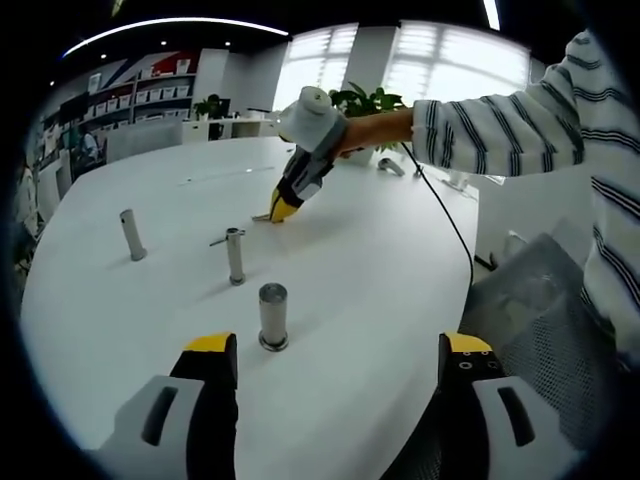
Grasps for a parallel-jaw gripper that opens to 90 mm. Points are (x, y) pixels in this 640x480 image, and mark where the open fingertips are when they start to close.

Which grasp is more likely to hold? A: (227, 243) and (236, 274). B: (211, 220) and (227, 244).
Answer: A

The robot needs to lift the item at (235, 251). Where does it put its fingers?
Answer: [[211, 276], [251, 241]]

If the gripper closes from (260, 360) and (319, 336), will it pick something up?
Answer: No

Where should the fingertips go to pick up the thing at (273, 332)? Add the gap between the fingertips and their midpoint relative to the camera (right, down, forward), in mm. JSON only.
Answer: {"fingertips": [[241, 340], [301, 300]], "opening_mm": 62, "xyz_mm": [-46, 56, 148]}

